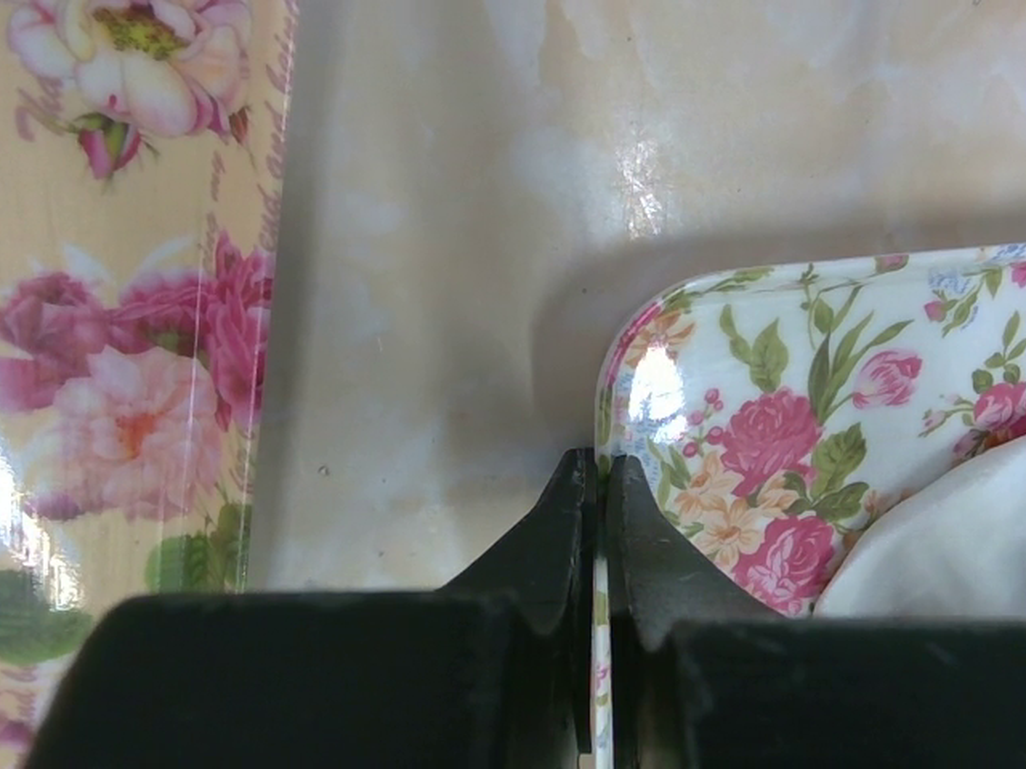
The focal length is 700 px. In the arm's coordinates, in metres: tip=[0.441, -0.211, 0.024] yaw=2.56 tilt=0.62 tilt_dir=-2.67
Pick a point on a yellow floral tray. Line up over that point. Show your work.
Yellow floral tray: at (100, 104)
Spot straight below the gripper: (598, 472)
Error right in the image ≈ -0.078 m
Error up in the image ≈ 0.073 m
Image right, in the arm's axes = (cos(yaw), sin(yaw)) = (cos(2.56), sin(2.56)) = (-0.836, 0.549)
Image up, in the arm's axes = (-sin(yaw), cos(yaw)) = (-0.549, -0.836)
Move = error right × image right + error up × image up = -0.078 × (-0.836, 0.549) + 0.073 × (-0.549, -0.836) = (0.025, -0.104) m
New position = tip + move = (0.441, -0.211) + (0.025, -0.104) = (0.466, -0.315) m
Length of the move = √(0.025² + (-0.104)²) = 0.107 m
Lined up before moving (within 0.02 m)? 0.107 ≥ 0.02, so no
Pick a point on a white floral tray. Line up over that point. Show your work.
White floral tray: at (807, 383)
Spot straight below the gripper: (598, 472)
Error right in the image ≈ 0.050 m
Error up in the image ≈ 0.015 m
Image right, in the arm's axes = (cos(yaw), sin(yaw)) = (cos(2.56), sin(2.56)) = (-0.836, 0.549)
Image up, in the arm's axes = (-sin(yaw), cos(yaw)) = (-0.549, -0.836)
Move = error right × image right + error up × image up = 0.050 × (-0.836, 0.549) + 0.015 × (-0.549, -0.836) = (-0.050, 0.015) m
New position = tip + move = (0.441, -0.211) + (-0.050, 0.015) = (0.391, -0.196) m
Length of the move = √((-0.050)² + 0.015²) = 0.052 m
Lined up before moving (within 0.02 m)? 0.052 ≥ 0.02, so no
